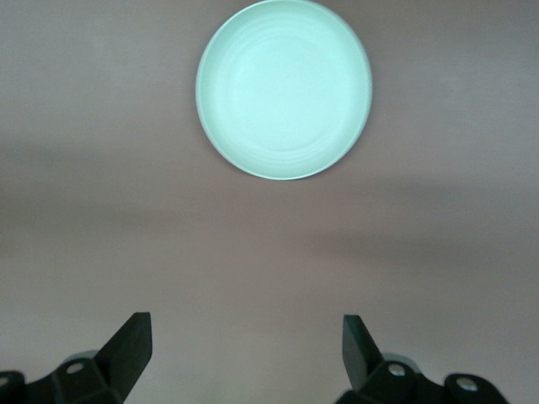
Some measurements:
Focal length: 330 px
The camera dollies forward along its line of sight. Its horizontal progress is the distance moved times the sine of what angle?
15°
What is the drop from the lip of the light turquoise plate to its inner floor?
0.017 m
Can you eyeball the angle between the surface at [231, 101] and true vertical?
83°
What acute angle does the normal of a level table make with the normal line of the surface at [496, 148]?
0°
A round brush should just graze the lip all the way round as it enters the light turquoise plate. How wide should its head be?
0.219 m
